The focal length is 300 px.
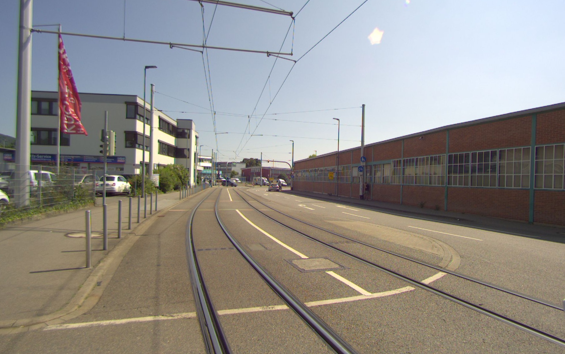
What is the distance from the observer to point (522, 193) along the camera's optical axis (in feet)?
48.5

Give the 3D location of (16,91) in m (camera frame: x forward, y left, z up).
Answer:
(8.99, 7.84, 2.43)

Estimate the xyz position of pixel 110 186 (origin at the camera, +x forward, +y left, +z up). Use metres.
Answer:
(22.20, 12.57, -0.70)

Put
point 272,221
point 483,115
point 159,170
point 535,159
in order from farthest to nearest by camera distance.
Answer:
1. point 159,170
2. point 483,115
3. point 535,159
4. point 272,221

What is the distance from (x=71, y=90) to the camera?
1399 cm

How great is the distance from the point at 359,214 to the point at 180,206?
370 inches

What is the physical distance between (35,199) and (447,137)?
20872mm

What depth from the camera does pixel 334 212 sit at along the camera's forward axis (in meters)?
16.0

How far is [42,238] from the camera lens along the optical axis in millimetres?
6699

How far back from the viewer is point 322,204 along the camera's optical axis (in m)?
21.7

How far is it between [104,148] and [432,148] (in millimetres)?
19664

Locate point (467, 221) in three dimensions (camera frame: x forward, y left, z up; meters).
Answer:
(13.99, -8.59, -2.00)

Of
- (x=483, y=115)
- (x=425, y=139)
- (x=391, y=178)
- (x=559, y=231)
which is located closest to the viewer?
(x=559, y=231)

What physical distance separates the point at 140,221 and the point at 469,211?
680 inches

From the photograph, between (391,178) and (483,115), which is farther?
(391,178)

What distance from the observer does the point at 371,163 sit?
29.2 m

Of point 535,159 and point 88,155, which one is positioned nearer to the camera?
point 535,159

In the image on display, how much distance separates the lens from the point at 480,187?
55.7 ft

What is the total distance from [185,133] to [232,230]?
50216 mm

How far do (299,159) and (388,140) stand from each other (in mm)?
31976

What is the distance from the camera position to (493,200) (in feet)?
53.2

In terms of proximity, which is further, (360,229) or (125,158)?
(125,158)

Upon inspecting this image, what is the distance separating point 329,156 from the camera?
40.8 meters
